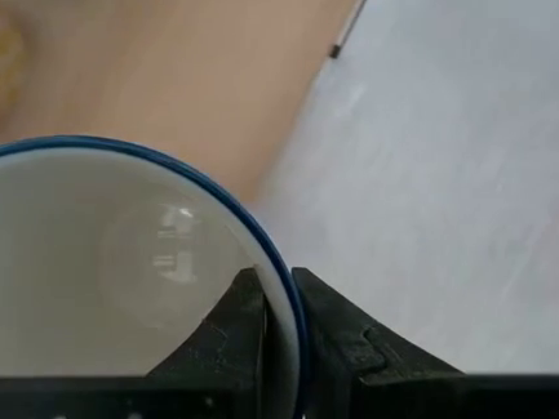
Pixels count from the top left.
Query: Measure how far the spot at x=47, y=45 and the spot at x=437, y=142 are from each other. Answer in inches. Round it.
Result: 12 inches
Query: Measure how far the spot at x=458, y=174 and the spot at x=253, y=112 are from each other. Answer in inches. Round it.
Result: 9 inches
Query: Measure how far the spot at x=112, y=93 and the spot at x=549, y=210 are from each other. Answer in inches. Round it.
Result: 14 inches
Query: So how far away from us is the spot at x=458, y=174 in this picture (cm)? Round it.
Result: 36 centimeters
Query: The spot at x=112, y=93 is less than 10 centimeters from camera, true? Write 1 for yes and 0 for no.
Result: 0
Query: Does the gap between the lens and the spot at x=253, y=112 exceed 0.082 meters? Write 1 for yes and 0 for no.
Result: 1
